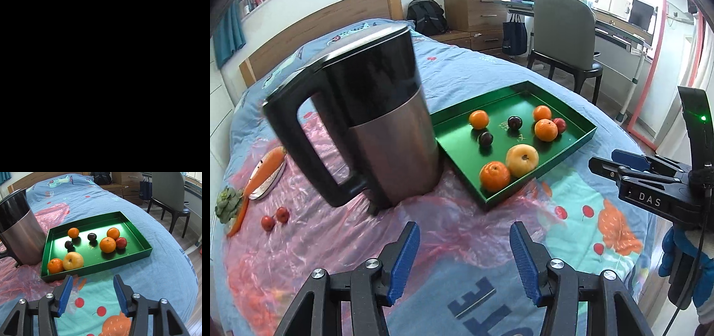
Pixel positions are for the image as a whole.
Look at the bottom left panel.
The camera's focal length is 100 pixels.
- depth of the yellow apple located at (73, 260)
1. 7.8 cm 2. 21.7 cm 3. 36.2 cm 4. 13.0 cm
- 2
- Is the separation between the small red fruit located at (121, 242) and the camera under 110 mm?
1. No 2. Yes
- 1
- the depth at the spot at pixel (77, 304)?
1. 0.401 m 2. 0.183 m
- 2
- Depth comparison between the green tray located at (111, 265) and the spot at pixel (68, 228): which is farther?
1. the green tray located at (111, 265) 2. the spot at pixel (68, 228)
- 2
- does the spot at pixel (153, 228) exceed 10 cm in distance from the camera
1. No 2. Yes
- 2
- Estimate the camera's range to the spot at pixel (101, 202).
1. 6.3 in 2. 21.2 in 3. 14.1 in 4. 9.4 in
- 2
